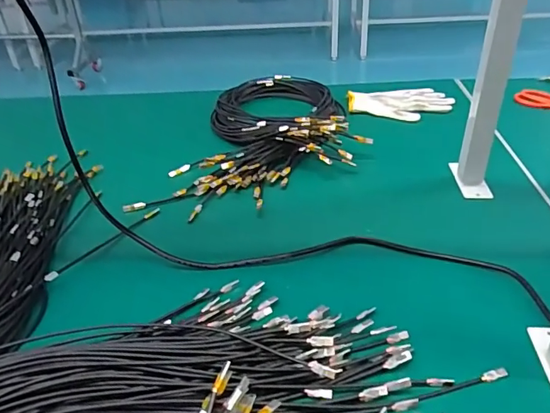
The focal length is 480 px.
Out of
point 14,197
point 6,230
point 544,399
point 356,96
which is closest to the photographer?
point 544,399

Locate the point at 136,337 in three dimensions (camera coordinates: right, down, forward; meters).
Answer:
(-0.143, 0.135, 0.495)

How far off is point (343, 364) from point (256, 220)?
27.1 centimetres

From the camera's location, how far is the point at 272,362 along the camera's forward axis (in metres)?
0.45

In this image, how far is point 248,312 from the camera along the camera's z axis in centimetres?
51.7

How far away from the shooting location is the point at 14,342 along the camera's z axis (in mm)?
505

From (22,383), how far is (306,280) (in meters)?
0.30

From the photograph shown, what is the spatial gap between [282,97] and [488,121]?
461mm

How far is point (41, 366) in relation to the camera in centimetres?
45.7

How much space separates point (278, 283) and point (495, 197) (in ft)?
1.15

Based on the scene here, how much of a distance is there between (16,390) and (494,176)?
654 mm

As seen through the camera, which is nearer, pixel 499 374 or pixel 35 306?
pixel 499 374

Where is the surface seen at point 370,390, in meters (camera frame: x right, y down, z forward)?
(0.084, 0.163, 0.425)

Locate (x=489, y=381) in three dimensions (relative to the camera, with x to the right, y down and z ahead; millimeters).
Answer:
(194, 158, 434)

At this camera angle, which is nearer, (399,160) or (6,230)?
(6,230)

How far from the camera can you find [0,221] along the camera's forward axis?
67.8 cm

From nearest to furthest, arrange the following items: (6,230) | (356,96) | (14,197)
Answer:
(6,230)
(14,197)
(356,96)

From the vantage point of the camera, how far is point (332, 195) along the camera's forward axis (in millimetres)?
718

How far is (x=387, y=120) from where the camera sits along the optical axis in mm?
911

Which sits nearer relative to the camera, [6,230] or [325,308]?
[325,308]

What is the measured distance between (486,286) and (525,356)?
0.09 metres

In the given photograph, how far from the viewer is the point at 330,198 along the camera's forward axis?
0.71m

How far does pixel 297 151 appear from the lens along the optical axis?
0.80 m
